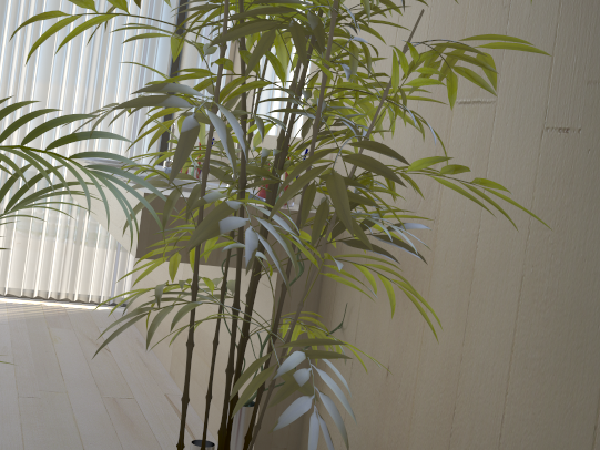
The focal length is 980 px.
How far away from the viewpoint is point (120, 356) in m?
4.10

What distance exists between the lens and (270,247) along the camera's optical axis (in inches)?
52.8

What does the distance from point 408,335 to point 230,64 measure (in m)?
0.98

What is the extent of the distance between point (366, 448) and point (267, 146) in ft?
4.44

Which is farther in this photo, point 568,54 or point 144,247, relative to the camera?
point 144,247

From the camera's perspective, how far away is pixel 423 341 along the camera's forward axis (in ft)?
7.04

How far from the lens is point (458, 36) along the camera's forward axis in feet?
6.98

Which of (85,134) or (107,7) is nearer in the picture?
(85,134)

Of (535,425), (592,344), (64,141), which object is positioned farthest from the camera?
(535,425)

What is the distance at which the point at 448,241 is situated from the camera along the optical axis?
2.08 m

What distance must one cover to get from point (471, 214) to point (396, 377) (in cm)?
47

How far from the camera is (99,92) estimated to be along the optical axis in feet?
16.2

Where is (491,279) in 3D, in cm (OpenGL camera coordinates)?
(36, -10, -190)

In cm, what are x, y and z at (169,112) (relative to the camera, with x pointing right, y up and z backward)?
(-24, 20, -175)

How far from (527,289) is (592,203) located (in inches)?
9.1

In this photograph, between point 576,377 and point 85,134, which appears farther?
point 576,377

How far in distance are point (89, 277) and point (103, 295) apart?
0.14 m

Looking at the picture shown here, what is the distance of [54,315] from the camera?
475 centimetres

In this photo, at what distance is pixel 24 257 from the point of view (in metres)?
4.90

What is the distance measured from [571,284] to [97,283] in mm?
3741

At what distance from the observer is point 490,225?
1.92 m

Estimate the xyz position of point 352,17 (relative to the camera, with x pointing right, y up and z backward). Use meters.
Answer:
(0.08, 0.31, -1.46)

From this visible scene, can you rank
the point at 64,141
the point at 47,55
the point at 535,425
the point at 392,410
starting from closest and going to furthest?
the point at 64,141 → the point at 535,425 → the point at 392,410 → the point at 47,55
